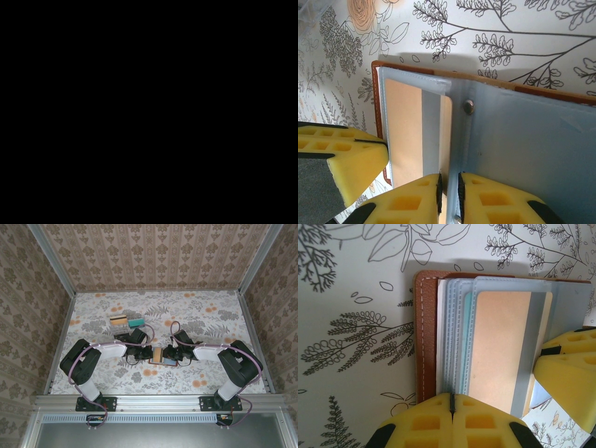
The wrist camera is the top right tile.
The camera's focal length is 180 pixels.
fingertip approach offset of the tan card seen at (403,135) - 2.4 cm.
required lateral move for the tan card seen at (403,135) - Left.
